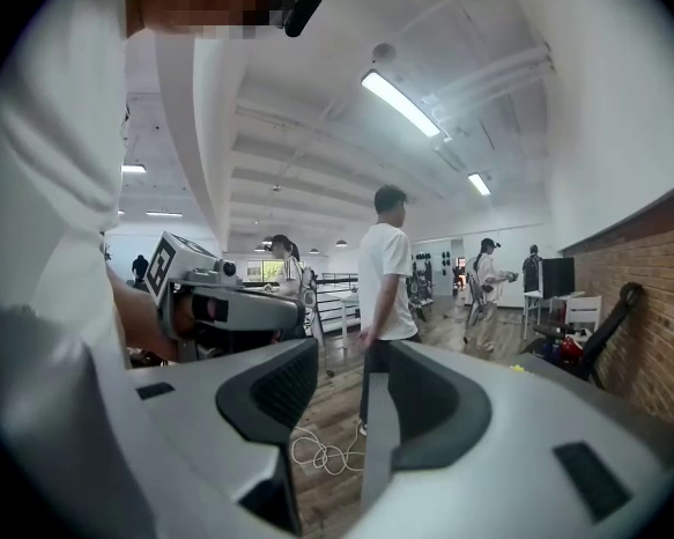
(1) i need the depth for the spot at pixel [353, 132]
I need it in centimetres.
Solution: ~245.2 centimetres
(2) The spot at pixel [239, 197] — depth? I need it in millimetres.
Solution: ~4845 millimetres
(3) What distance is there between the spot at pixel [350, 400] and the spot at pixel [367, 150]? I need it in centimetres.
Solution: ~389.5 centimetres
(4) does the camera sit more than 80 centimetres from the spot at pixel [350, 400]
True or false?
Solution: True
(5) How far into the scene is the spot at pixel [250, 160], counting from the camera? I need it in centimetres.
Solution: ~330.4 centimetres
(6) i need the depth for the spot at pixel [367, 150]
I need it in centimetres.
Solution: ~295.0 centimetres
